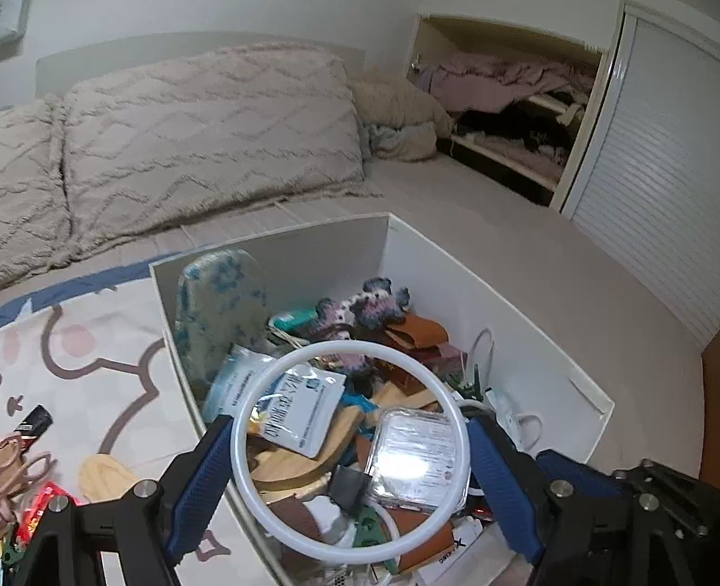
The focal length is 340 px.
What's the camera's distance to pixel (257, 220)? 58.2 cm
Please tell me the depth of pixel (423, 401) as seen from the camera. 26.7 cm
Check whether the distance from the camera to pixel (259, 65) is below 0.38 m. no
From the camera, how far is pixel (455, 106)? 109.9 cm
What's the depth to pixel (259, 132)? 60.8 cm
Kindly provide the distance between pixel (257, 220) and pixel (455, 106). 94.9 cm
